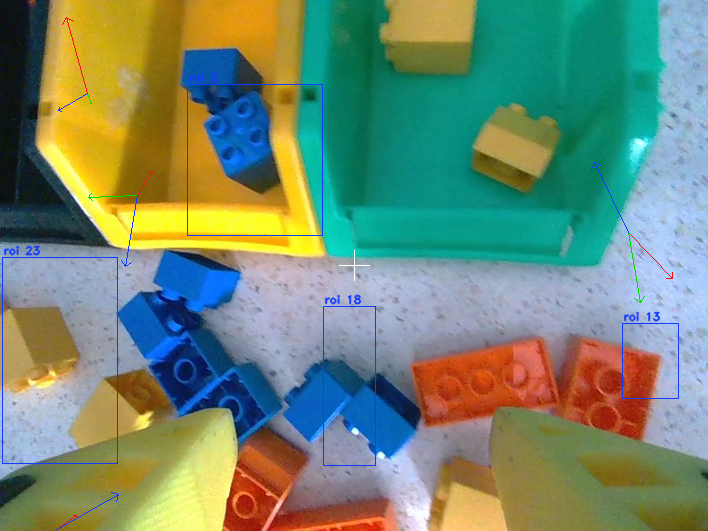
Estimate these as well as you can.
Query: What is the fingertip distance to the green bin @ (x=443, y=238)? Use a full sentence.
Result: The green bin @ (x=443, y=238) sits 11.3 cm from the gripper's fingertips.
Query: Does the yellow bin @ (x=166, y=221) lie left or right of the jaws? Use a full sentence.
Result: Horizontally, the yellow bin @ (x=166, y=221) is offset from the gripper to the left.
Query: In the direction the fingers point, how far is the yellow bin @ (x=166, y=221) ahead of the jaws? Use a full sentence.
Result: Measured along the approach axis, the fingertips are short of the yellow bin @ (x=166, y=221) by 13.6 cm.
